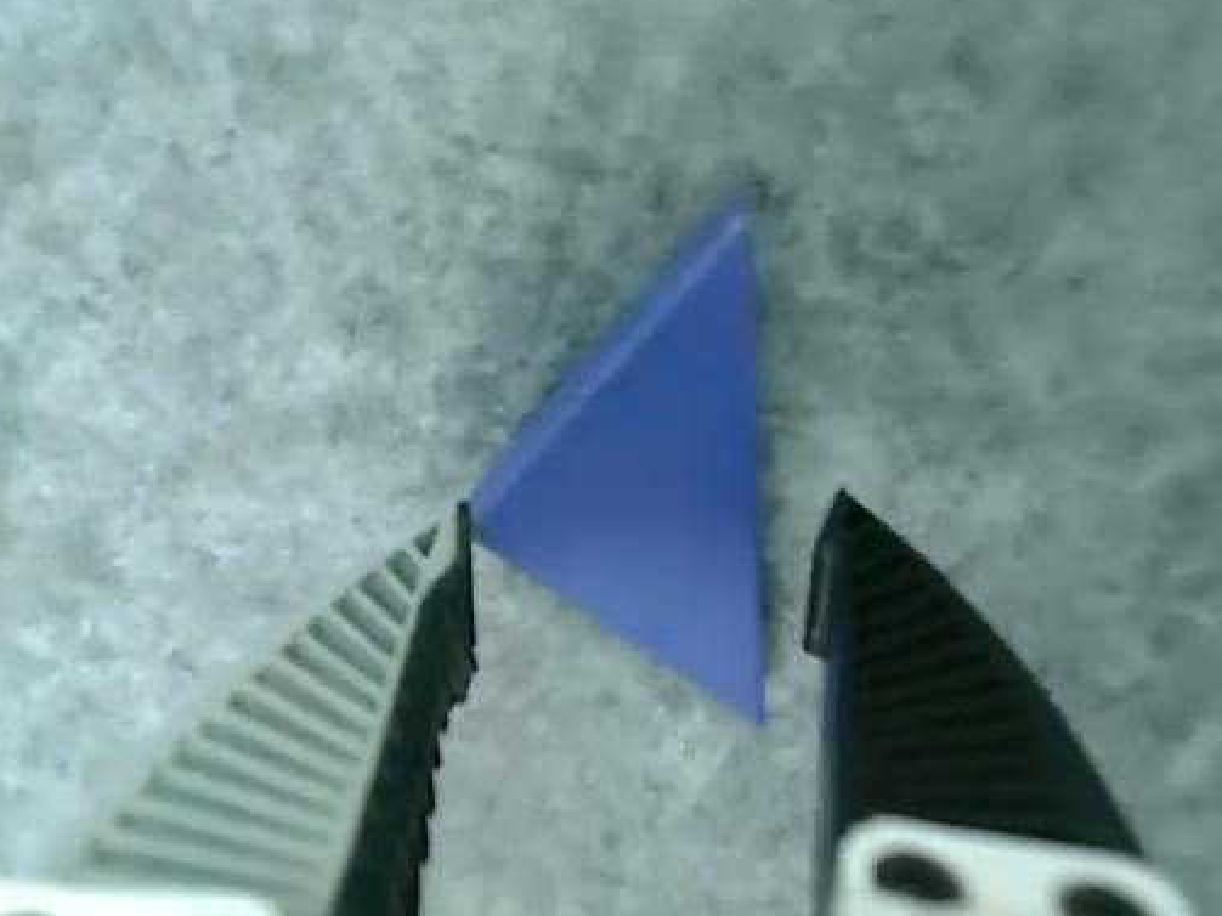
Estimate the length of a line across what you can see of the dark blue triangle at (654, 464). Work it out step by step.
True size: about 3.0 cm
Endpoints: (491, 467), (758, 463)
Size in the image = sqrt((758 - 491)^2 + (467 - 463)^2) = 267 px
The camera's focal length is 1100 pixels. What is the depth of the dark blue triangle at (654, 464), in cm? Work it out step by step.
Distance from the camera = focal length * true size / size in the image = 1100 * 3.0 / 267 = 12.4 cm
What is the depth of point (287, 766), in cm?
8.7
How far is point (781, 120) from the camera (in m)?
0.115
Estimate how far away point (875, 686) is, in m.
0.096
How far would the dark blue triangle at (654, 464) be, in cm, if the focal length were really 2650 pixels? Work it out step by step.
Distance from the camera = focal length * true size / size in the image = 2650 * 3.0 / 267 = 29.8 cm
